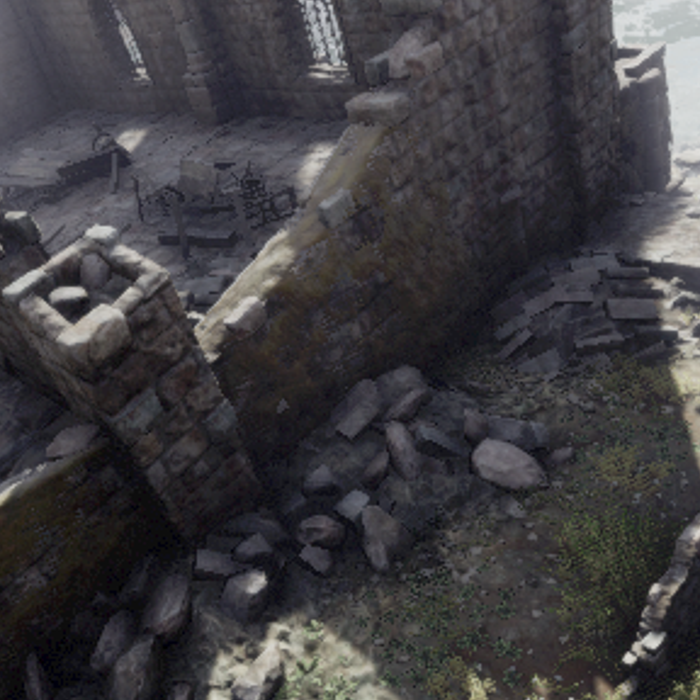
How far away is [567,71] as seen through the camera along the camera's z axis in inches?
531

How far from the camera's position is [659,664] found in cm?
766

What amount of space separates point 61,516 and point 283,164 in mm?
10438

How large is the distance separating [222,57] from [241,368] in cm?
1241

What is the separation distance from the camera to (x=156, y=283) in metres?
8.31

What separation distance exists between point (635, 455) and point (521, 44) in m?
6.63

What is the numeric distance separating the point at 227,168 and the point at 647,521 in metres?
12.3

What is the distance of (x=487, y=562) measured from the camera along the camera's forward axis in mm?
9438

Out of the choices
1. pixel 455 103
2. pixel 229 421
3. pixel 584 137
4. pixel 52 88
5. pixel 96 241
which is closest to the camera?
pixel 96 241

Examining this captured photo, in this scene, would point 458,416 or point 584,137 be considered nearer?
point 458,416

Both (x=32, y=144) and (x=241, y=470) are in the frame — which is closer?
(x=241, y=470)

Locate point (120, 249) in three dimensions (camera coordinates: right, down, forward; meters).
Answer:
(-2.68, -1.17, 8.69)

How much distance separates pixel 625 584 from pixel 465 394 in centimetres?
437

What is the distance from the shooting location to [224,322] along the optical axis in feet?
32.2

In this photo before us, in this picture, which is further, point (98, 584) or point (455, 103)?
point (455, 103)

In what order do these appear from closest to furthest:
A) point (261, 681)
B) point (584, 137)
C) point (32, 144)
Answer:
1. point (261, 681)
2. point (584, 137)
3. point (32, 144)

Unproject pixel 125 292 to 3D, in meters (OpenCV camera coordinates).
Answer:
(-2.49, -0.63, 8.26)

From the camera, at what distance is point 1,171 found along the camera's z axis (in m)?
23.2

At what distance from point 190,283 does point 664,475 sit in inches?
288

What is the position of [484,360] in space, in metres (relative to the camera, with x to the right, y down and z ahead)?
(2.10, 0.17, 12.96)

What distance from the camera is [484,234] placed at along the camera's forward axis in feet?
43.7

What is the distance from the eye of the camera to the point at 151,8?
20.3 meters

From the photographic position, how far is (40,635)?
28.7ft
